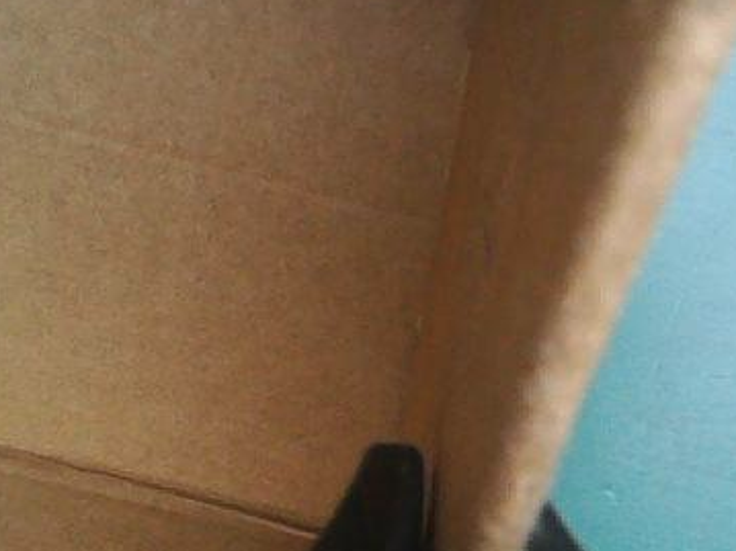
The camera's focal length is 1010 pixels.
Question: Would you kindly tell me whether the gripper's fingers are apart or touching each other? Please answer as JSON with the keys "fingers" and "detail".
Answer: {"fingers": "apart", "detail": "The two dark fingertips are on either side of a cardboard wall, so the gripper is not fully closed."}

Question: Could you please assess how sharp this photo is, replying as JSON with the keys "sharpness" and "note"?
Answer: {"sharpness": "soft", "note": "The image is somewhat blurry and grainy, especially along the near edge on the right."}

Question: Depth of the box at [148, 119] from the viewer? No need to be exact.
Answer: It's 8 inches away.

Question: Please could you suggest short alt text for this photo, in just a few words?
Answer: Black gripper fingers straddling a cardboard box wall

